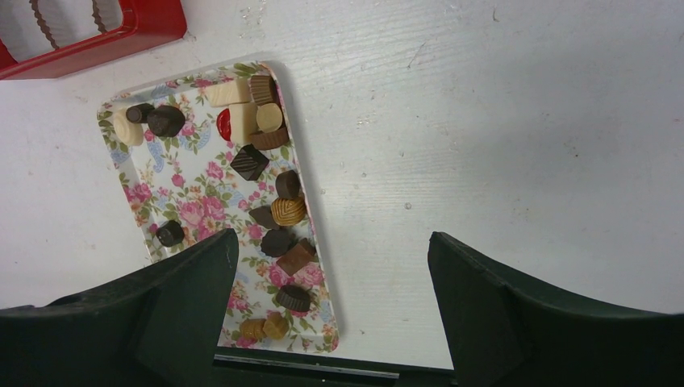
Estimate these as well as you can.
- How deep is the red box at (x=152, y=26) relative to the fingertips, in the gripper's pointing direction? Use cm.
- ~19.7 centimetres
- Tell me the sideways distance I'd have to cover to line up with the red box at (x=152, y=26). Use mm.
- left: 145 millimetres
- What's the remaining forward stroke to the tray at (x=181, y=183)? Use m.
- ~0.162 metres
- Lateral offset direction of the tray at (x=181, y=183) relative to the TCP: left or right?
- left
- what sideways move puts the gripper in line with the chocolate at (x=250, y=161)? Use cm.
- left: 7.7 centimetres
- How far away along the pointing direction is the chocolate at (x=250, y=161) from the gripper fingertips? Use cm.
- ~14.3 centimetres
